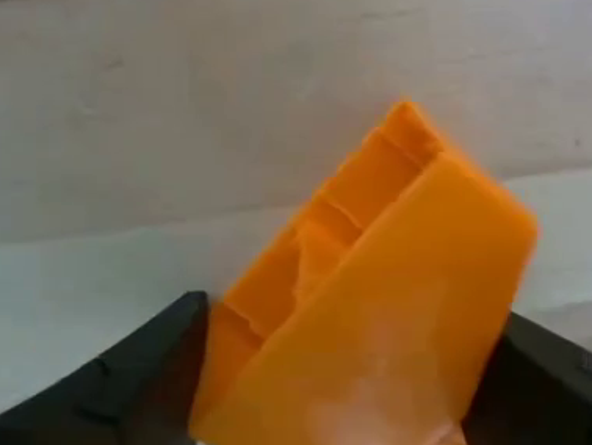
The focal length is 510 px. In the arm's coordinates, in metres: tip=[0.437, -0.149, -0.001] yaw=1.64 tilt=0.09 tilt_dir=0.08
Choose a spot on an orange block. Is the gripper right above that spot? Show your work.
Orange block: pixel (365, 328)
Where the gripper would land: (333, 316)
Error right in the image ~ 0.003 m
Error up in the image ~ 0.014 m (as if seen from straight overhead; perspective puts the point's pixel below the landing spot)
Image right, in the arm's axes = (cos(yaw), sin(yaw)) = (cos(1.64), sin(1.64)) = (-0.069, 0.998)
Image up, in the arm's axes = (-sin(yaw), cos(yaw)) = (-0.998, -0.069)
Move = error right * image right + error up * image up = 0.003 * (-0.069, 0.998) + 0.014 * (-0.998, -0.069) = (-0.014, 0.002) m
New position = tip + move = (0.437, -0.149) + (-0.014, 0.002) = (0.423, -0.147) m
Length of the move = sqrt((-0.014)**2 + 0.002**2) = 0.014 m
Lined up (within 0.02 m)? 0.014 < 0.02, so yes
